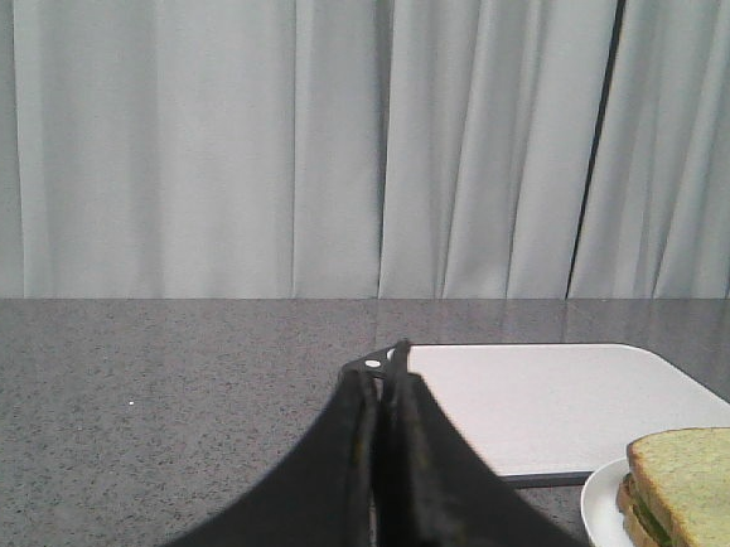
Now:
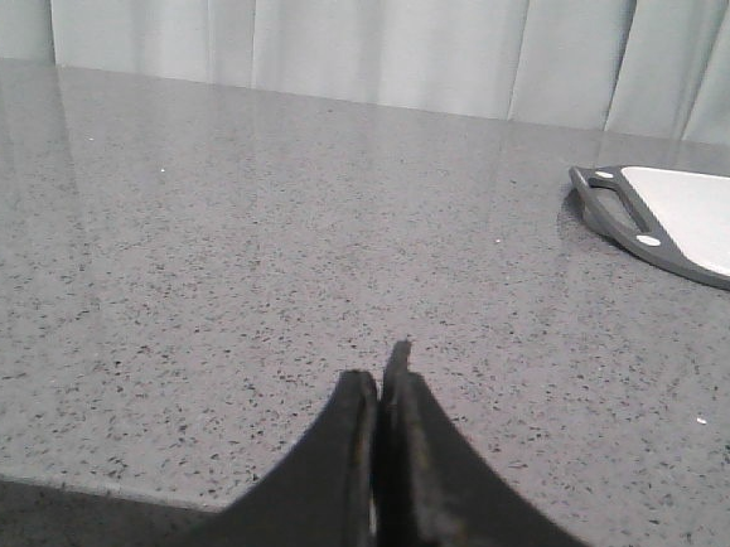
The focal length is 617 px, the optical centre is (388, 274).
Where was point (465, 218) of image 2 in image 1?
[245, 447]
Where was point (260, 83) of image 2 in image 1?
[33, 291]
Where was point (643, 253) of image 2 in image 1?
hidden
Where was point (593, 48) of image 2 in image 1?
[356, 233]
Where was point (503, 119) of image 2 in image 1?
[288, 297]
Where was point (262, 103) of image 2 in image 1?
[36, 318]
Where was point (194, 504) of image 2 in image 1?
out of view
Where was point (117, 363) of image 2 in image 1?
out of view
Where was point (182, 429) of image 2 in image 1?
out of view
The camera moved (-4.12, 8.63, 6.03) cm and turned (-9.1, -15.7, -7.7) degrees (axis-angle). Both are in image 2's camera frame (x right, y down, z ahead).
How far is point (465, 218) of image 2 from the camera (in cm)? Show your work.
Same point in image 1: (245, 447)
Lens distortion: small
Without the rotation = (245, 447) rotated by (9.1, 15.7, 7.7) degrees = (404, 333)
Shift in y = 333 - 218 = 115 px
Pixels from centre = 333 - 274 = 59 px
Depth = (focal length * move down - pixels from centre * move ahead) / shift = (617 * 8.63 - 59 * 6.03) / 115 = (5324.71 - 355.77) / 115 = 4968.94 / 115 = 43.2 cm
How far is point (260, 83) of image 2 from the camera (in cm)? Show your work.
Same point in image 1: (33, 291)
Lens distortion: small
Without the rotation = (33, 291) rotated by (9.1, 15.7, 7.7) degrees = (236, 163)
Shift in y = 163 - 83 = 80 px
Pixels from centre = 163 - 274 = -111 px
Depth = (focal length * move down - pixels from centre * move ahead) / shift = (617 * 8.63 - (-111) * 6.03) / 80 = (5324.71 - (-669.33)) / 80 = 5994.04 / 80 = 74.9 cm
